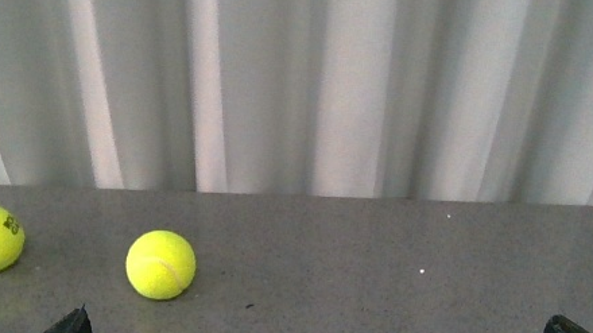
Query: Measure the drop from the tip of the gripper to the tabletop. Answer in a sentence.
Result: The drop is 11.0 inches.
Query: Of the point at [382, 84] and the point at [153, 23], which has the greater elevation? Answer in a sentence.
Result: It's the point at [153, 23].
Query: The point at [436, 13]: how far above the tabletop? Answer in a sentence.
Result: It's 9.3 inches up.
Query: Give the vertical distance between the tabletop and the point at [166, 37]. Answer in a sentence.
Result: It's 7.8 inches up.
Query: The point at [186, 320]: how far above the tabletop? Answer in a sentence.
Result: It's 0.0 inches up.
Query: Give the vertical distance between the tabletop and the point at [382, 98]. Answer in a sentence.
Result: It's 5.5 inches up.
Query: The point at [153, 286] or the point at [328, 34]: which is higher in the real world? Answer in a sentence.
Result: It's the point at [328, 34].
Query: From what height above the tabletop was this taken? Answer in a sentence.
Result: It's 13.7 inches up.
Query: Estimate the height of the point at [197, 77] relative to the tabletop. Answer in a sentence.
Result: Its height is 6.1 inches.
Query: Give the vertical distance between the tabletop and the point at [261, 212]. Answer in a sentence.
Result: It's 0.0 inches up.
